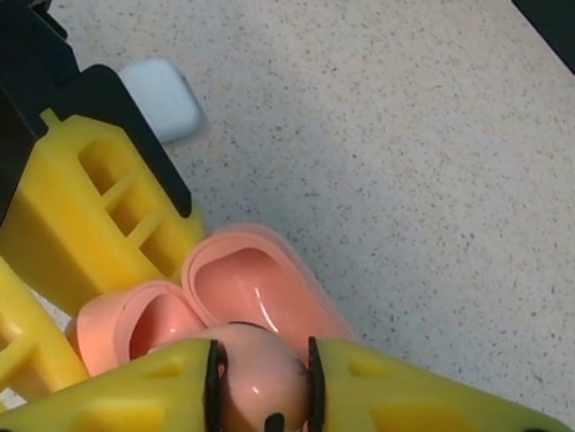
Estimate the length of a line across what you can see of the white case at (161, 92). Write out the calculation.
Actual span ≈ 6.0 cm
Edges: (142, 61), (189, 137)
Apparent span = sqrt((189 - 142)^2 + (137 - 61)^2) = 89 px
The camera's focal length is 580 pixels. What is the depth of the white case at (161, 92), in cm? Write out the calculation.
Depth = focal length * actual span / apparent span = 580 * 6.0 / 89 = 39.1 cm
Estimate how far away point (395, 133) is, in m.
0.467
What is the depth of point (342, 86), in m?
0.471
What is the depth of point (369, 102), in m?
0.473
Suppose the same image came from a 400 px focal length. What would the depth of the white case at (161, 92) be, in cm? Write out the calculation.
Depth = focal length * actual span / apparent span = 400 * 6.0 / 89 = 27.0 cm
